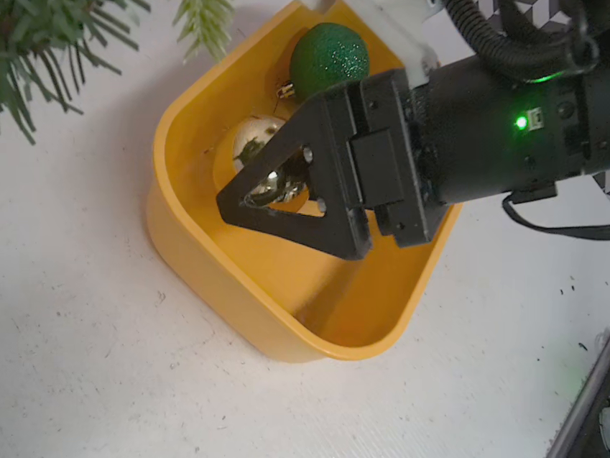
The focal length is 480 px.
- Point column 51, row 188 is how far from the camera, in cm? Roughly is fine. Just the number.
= 26
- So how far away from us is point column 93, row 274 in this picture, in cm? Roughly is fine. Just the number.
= 26
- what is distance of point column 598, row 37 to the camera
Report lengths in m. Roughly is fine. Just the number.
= 0.18
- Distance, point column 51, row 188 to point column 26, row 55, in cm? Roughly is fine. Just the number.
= 19
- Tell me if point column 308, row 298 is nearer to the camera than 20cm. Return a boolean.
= False
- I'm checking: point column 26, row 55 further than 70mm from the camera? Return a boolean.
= True
